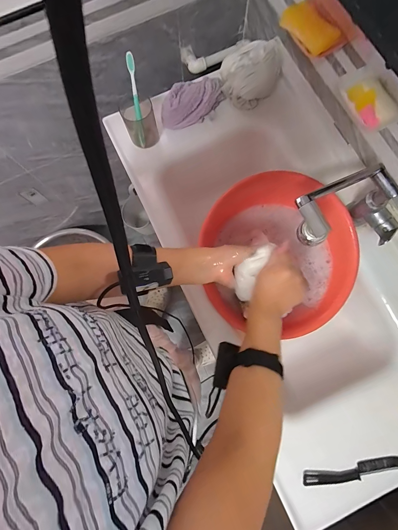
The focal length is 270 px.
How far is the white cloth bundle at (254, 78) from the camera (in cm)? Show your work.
Edges: (249, 41), (249, 109)
Real span ≈ 17.2 cm
Span in the image = 109 − 41 = 68 px
Depth = focal length × real span / span in the image = 270 × 17.2 / 68 = 68.3 cm
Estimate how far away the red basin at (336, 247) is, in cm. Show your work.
Edges: (283, 170), (283, 339)
Real span ≈ 38.1 cm
Span in the image = 339 − 170 = 169 px
Depth = focal length × real span / span in the image = 270 × 38.1 / 169 = 60.9 cm
